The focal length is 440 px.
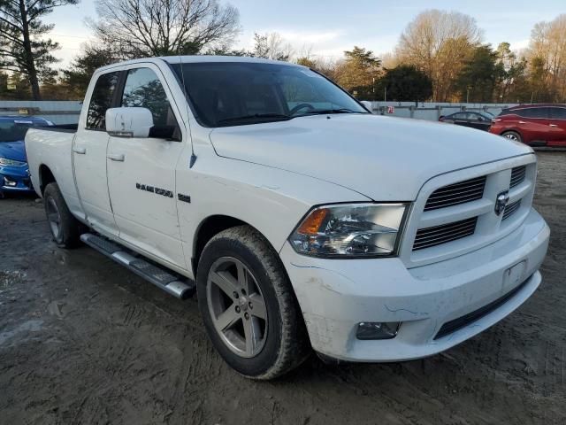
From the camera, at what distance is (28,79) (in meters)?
29.6

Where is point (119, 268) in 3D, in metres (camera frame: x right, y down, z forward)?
(-1.64, 0.57, 4.45)

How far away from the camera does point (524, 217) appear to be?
272 cm

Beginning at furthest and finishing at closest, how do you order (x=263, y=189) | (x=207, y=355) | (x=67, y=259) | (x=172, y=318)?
(x=67, y=259) > (x=172, y=318) > (x=207, y=355) > (x=263, y=189)

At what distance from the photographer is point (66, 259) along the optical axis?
4785 mm

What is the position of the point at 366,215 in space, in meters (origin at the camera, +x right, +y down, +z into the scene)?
(0.37, 0.01, 1.95)

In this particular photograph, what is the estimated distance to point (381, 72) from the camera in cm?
4659

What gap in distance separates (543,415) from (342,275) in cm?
133

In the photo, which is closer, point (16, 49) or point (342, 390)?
point (342, 390)

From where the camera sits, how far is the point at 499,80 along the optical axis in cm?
5378

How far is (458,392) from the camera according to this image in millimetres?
2400

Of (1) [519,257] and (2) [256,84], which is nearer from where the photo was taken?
(1) [519,257]

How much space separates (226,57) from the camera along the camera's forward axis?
3535mm

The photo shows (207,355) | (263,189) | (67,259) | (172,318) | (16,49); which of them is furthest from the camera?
(16,49)

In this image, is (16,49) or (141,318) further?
(16,49)

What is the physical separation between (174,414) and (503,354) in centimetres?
200

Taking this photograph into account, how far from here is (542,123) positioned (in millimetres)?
14781

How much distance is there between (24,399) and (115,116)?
1713 millimetres

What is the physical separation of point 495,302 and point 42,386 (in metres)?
2.58

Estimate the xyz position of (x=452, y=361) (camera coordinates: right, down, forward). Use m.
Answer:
(1.03, 0.91, 2.70)

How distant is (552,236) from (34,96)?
107 feet

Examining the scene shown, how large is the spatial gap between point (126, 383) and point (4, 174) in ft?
23.9

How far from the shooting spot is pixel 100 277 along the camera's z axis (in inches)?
166
